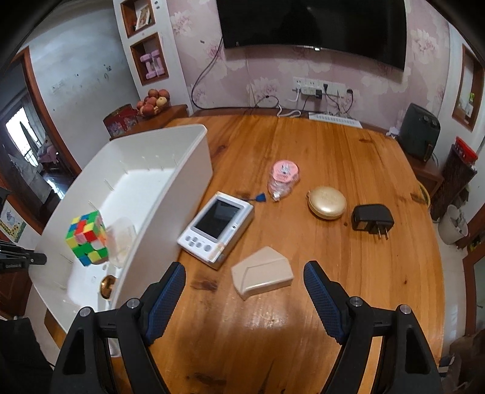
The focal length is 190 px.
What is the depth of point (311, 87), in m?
0.92
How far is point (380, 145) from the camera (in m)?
0.34
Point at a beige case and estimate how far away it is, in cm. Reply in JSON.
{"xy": [261, 276], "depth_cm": 18.0}
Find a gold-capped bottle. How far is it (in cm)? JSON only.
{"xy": [106, 284], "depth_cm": 16.0}
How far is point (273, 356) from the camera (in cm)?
14.8
